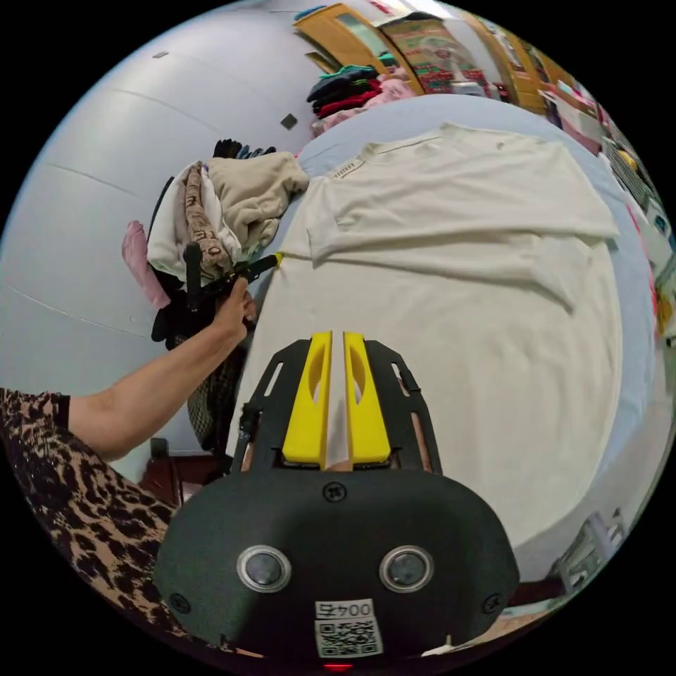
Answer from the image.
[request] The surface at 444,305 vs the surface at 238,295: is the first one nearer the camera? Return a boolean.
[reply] true
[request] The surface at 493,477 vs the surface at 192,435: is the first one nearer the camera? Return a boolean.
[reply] true
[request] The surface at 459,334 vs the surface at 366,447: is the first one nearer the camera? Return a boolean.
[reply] false
